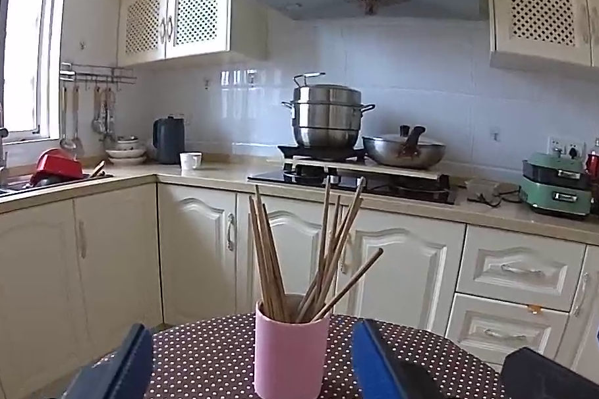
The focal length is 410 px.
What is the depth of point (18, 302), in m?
1.178
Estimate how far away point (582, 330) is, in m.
0.931
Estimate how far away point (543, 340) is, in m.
1.009
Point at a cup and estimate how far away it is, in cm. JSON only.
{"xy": [290, 355], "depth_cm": 41.1}
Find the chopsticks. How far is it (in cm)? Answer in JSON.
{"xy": [271, 263], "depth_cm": 46.9}
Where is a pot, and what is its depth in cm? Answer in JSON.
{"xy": [327, 116], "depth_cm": 147.3}
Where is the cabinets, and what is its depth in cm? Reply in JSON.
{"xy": [89, 261], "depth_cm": 143.9}
